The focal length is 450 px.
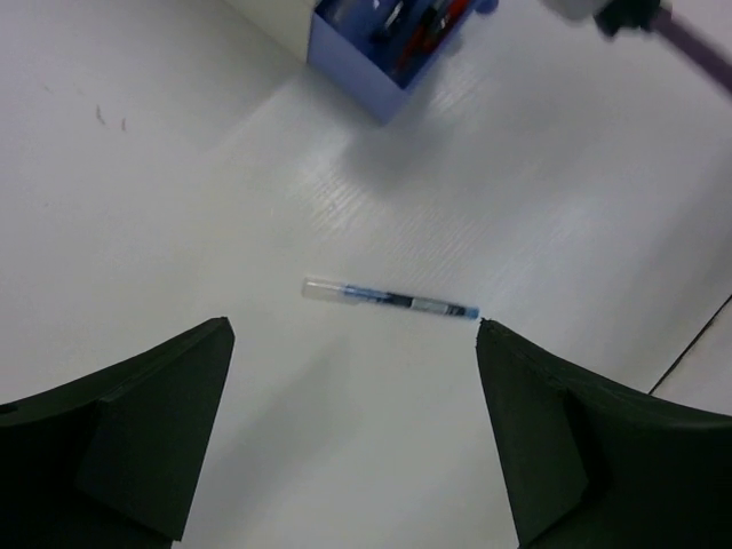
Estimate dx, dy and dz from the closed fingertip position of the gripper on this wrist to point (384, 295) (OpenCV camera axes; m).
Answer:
(0.018, -0.002, 0.204)

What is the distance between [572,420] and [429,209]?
0.952ft

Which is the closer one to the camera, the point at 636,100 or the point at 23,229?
the point at 23,229

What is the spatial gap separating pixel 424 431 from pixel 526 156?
244mm

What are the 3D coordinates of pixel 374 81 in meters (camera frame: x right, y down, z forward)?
(0.003, -0.128, 0.296)

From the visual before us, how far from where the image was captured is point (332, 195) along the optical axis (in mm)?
345

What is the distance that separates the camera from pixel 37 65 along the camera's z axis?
30.5 cm

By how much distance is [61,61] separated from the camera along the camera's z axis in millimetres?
308

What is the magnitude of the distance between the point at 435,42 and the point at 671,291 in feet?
0.99

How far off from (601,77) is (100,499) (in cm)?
44.7

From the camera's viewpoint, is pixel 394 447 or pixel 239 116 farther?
pixel 394 447

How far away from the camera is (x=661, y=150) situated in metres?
0.40

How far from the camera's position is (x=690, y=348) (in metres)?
0.41

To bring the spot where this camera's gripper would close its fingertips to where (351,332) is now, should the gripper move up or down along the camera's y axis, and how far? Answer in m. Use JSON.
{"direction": "down", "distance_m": 0.026}

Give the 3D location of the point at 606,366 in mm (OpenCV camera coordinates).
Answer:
(210, 81, 394)

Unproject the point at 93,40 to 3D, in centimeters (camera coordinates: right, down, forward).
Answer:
(-19.4, -16.4, 31.1)

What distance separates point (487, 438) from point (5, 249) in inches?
15.34

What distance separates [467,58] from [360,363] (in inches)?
10.23

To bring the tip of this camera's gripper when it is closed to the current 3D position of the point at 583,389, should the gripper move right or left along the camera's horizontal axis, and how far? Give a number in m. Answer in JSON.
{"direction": "right", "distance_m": 0.048}

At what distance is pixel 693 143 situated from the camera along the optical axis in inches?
15.91

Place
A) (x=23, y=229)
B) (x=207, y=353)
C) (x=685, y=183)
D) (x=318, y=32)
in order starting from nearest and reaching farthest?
(x=207, y=353) → (x=318, y=32) → (x=23, y=229) → (x=685, y=183)

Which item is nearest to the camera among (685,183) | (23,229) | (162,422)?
(162,422)

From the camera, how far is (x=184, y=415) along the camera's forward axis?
0.11 meters

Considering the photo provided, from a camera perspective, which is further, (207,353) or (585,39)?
(585,39)

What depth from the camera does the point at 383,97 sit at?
309 mm

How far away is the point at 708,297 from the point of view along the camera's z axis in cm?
41.2

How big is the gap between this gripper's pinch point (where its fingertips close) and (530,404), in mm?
65
